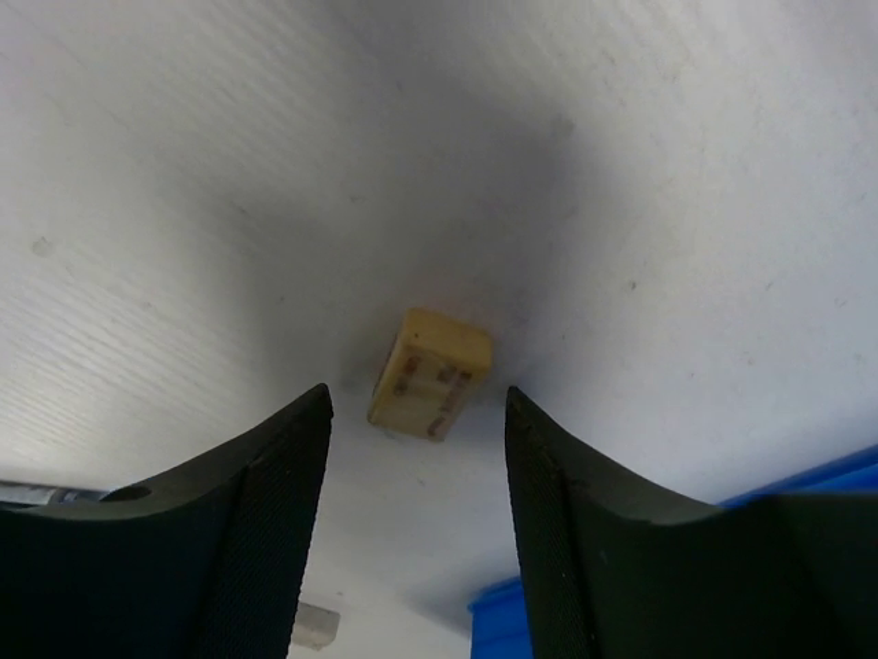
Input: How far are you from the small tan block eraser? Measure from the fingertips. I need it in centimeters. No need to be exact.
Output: around 2 cm
